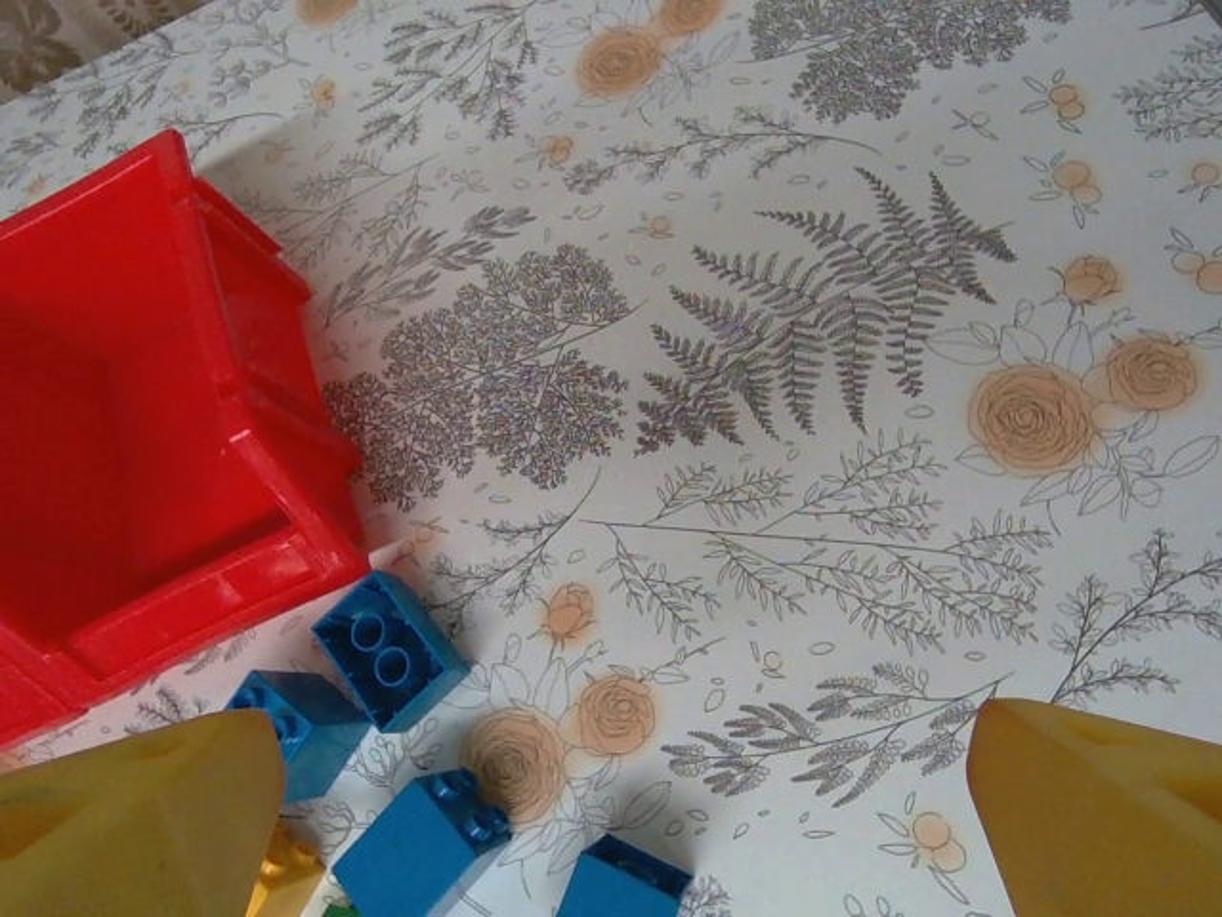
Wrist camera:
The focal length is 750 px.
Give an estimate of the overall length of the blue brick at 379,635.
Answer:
5.0 cm
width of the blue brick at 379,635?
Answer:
3.5 cm
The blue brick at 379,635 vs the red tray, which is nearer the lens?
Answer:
the blue brick
